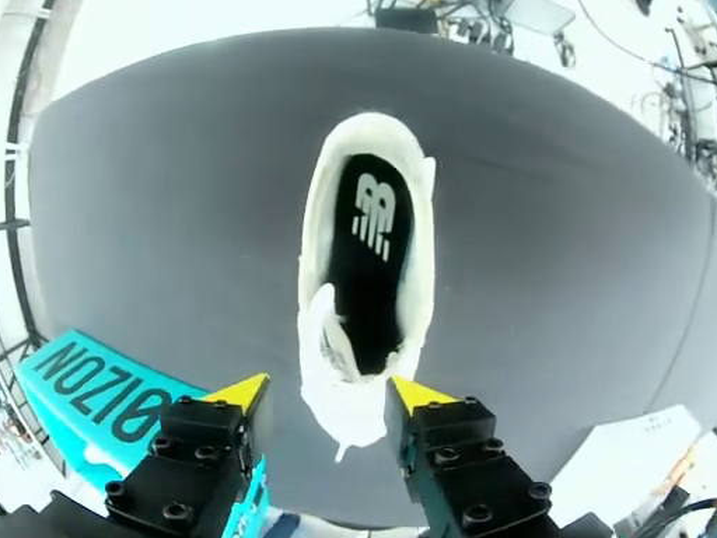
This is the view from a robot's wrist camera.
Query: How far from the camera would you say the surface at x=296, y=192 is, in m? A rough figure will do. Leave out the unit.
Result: 0.25
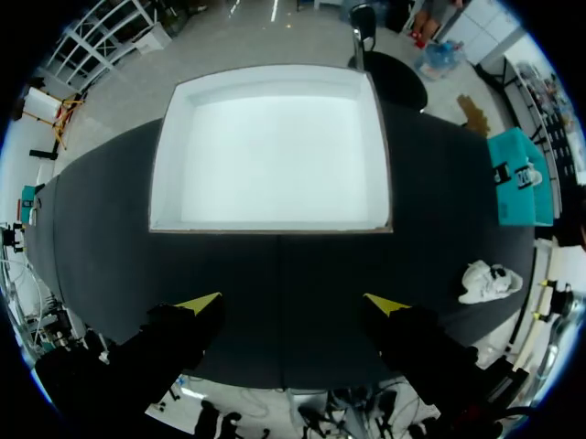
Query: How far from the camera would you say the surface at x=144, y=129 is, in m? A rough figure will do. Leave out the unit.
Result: 0.36
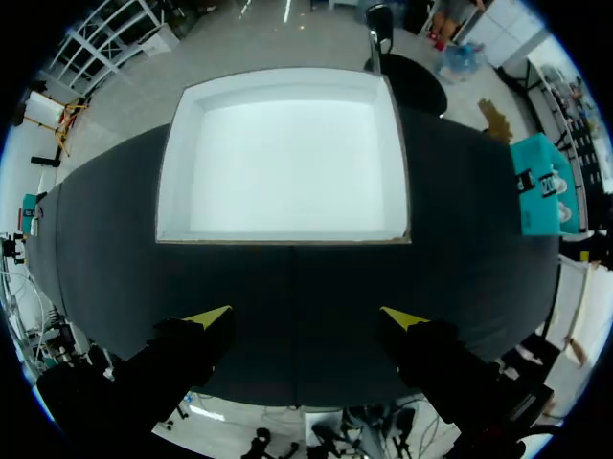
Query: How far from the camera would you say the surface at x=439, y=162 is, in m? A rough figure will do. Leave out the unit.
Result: 0.35
